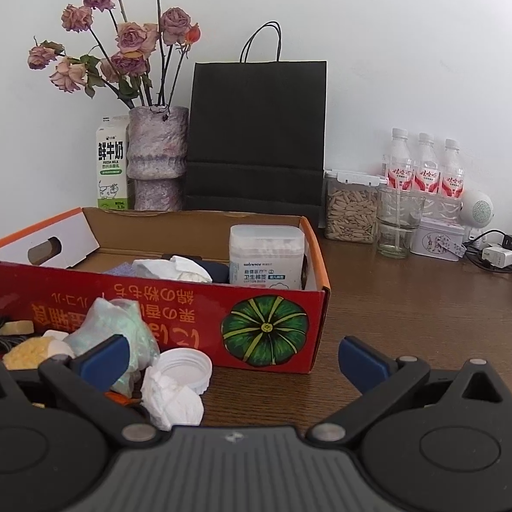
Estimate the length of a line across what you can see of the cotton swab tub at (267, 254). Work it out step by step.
Physical span ~ 6.5 cm
Opposite edges: (229, 254), (304, 258)
Span in pixels = sqrt((304 - 229)**2 + (258 - 254)**2) = 75 px
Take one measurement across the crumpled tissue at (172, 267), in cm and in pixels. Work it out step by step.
Physical span ~ 6.2 cm
Opposite edges: (131, 264), (206, 271)
Span in pixels = sqrt((206 - 131)**2 + (271 - 264)**2) = 75 px
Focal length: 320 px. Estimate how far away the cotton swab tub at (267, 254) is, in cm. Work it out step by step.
Depth = focal length * physical span / span in pixels = 320 * 6.5 / 75 = 27.7 cm
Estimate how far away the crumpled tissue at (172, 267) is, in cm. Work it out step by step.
Depth = focal length * physical span / span in pixels = 320 * 6.2 / 75 = 26.5 cm
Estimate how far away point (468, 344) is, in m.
0.251
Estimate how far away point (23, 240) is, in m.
0.315
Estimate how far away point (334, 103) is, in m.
0.583
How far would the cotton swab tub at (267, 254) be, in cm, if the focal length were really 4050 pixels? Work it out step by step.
Depth = focal length * physical span / span in pixels = 4050 * 6.5 / 75 = 351.0 cm
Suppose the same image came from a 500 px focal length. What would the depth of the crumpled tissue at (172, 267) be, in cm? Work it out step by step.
Depth = focal length * physical span / span in pixels = 500 * 6.2 / 75 = 41.3 cm
